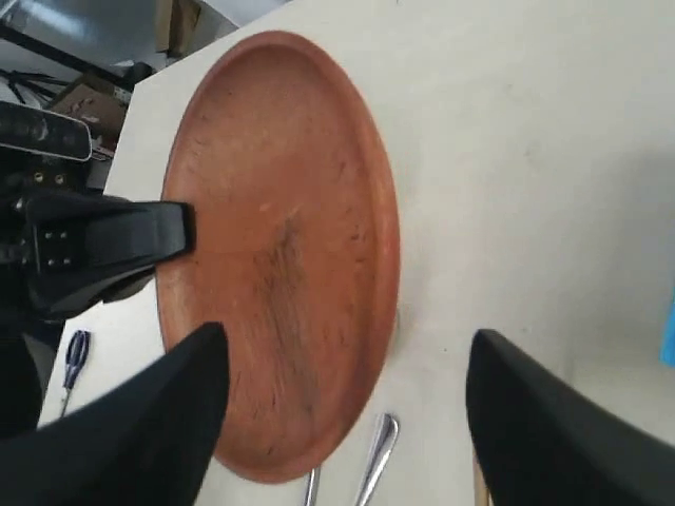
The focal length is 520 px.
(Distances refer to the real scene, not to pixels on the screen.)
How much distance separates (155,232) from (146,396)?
0.591ft

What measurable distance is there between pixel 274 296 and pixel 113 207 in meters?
0.107

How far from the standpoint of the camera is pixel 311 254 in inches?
7.06

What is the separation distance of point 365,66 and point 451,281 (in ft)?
0.827

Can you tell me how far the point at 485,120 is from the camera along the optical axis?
15.71 inches

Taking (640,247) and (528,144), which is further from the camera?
(528,144)

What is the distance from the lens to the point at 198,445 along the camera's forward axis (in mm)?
86

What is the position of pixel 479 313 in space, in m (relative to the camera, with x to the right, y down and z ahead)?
(0.096, 0.055, 0.351)

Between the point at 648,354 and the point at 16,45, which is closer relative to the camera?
the point at 648,354

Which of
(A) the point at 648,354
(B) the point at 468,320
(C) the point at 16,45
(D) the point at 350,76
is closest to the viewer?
(A) the point at 648,354

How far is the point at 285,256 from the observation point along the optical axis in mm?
194

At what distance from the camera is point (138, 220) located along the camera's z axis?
252mm

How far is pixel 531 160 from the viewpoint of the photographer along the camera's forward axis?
0.362 meters

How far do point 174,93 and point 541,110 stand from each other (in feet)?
1.992

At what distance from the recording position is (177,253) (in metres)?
0.249

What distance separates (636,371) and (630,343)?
0.050 ft

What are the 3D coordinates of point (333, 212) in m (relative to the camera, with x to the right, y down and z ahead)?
(-0.001, -0.006, 0.169)

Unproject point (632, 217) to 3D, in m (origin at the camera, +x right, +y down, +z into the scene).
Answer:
(0.173, -0.009, 0.307)

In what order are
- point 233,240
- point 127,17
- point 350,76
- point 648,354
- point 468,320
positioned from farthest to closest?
point 127,17 → point 350,76 → point 468,320 → point 648,354 → point 233,240

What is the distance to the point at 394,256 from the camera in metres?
0.141

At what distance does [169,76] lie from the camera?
33.41 inches

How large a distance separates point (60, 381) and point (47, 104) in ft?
8.750

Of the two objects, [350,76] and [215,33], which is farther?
[215,33]
